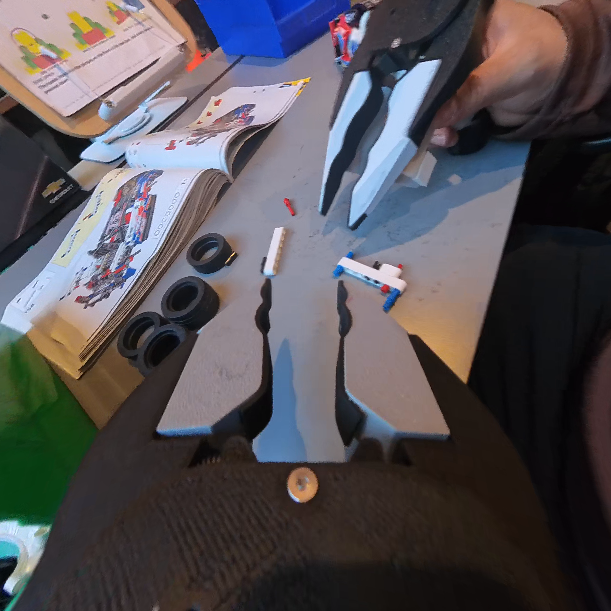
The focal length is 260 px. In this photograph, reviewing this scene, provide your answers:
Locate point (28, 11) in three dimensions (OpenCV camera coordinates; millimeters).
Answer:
(-385, -408, 356)

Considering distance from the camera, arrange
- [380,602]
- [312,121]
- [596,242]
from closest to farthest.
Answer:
[380,602] → [596,242] → [312,121]

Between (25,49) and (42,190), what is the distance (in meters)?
0.184

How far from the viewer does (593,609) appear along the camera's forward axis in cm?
15.2

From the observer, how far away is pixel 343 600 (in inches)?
1.48

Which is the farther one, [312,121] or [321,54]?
[321,54]

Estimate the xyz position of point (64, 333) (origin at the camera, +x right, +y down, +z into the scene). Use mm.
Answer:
(-232, 27, 246)

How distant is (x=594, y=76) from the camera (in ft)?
0.558

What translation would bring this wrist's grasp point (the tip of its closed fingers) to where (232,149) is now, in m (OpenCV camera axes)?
(-0.093, -0.183, 0.173)

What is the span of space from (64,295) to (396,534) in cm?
36.3

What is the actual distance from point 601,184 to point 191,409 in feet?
3.214

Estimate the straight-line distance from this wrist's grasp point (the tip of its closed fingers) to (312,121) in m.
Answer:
0.310

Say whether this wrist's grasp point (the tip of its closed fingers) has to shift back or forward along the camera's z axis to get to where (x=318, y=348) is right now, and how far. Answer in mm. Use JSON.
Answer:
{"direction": "forward", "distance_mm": 28}

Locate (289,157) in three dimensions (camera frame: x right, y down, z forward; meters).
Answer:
(-0.020, -0.185, 0.319)

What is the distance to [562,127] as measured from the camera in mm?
195

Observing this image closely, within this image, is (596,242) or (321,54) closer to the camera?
(596,242)

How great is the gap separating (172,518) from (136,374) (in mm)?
204

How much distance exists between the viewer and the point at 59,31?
376 mm

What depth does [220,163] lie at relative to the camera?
1.016ft

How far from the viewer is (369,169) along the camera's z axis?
17.5 cm

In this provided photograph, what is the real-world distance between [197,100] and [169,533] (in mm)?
710

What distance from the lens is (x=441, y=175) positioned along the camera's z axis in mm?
231

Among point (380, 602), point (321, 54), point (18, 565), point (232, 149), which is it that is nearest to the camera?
point (380, 602)

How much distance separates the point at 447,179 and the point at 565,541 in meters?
0.275

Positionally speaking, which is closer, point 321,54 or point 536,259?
point 536,259

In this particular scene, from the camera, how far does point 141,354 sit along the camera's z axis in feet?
0.630

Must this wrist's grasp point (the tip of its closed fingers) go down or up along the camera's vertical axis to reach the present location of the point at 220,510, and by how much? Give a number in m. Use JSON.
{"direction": "down", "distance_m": 0.052}
